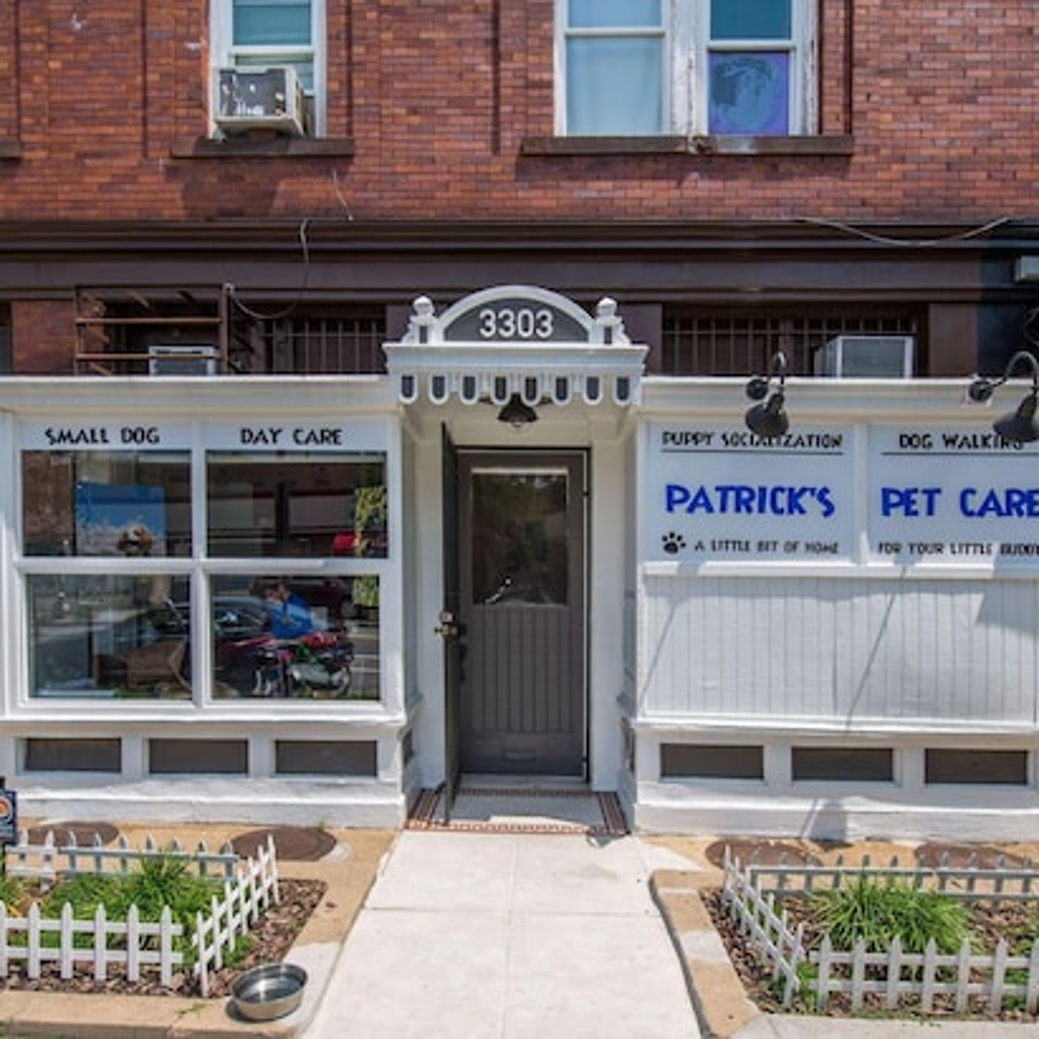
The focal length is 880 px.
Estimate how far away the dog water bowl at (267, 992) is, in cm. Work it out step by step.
Opposite edges: (231, 992), (304, 992)
True size ≈ 32.3 cm
Size in pixels = 304 - 231 = 73 px
Depth = focal length * true size / size in pixels = 880 * 32.3 / 73 = 389.4 cm
